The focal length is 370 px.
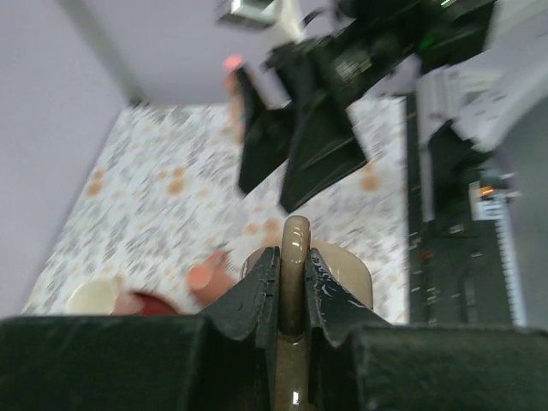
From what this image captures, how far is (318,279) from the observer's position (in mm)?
104

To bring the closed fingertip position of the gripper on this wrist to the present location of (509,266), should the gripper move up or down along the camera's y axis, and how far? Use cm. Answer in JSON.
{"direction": "down", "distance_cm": 7.6}

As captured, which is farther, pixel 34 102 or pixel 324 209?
pixel 34 102

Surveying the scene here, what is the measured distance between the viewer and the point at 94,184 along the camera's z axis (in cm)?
85.4

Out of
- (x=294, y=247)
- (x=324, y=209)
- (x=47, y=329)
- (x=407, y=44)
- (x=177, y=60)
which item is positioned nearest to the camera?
(x=47, y=329)

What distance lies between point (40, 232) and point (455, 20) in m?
0.805

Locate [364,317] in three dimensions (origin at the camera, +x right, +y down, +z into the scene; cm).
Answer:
(2.0, 2.4, 7.8)

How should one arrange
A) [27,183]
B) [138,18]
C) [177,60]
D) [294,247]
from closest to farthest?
[294,247] < [27,183] < [138,18] < [177,60]

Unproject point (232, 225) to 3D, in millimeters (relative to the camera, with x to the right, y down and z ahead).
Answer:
(-78, 39, 714)

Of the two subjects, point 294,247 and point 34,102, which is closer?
point 294,247

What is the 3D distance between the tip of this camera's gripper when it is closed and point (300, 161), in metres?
0.138

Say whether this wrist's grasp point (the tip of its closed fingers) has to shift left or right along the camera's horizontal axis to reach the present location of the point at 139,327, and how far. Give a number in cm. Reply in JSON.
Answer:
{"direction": "left", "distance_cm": 2.0}

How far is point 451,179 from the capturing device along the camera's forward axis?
548mm

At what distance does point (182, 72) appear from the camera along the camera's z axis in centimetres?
88.7

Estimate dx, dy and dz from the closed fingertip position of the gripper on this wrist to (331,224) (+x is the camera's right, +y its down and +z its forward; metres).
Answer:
(0.099, 0.015, 0.519)

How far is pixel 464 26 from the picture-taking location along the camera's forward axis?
0.316 m

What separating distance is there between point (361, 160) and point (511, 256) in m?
0.425

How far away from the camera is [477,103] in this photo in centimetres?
50.3

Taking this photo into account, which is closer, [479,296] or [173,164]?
[479,296]

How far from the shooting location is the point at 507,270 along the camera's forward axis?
1.807 feet

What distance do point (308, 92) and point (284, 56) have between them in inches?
2.17

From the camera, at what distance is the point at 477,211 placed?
0.611 m

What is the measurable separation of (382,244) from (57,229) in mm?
668

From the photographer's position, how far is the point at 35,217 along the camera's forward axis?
2.478 ft

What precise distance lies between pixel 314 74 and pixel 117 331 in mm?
252

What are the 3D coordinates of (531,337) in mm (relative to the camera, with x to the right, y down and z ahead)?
(23, 12, 32)

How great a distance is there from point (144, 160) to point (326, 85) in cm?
68.6
